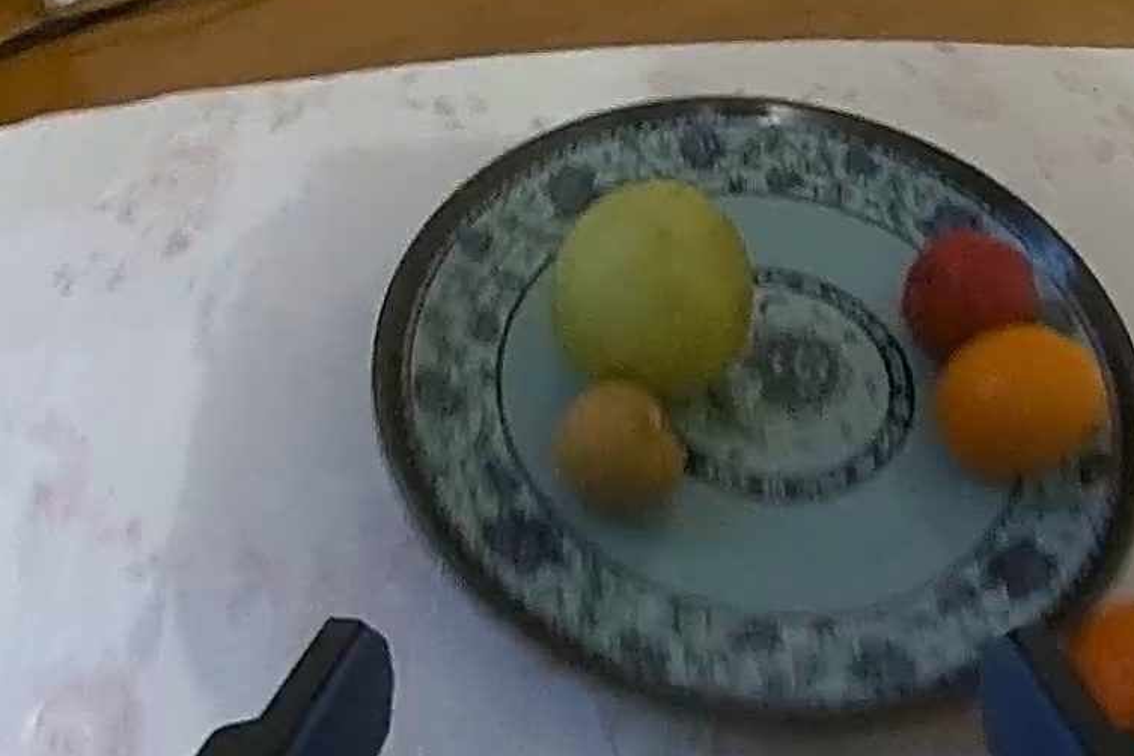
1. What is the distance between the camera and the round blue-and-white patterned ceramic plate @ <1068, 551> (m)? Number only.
0.178
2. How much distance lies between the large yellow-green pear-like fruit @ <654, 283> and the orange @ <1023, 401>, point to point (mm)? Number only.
79
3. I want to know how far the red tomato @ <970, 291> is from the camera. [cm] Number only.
19.9
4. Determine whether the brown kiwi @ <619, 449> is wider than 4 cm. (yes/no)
no
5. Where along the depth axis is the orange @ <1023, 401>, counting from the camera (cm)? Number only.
18.0
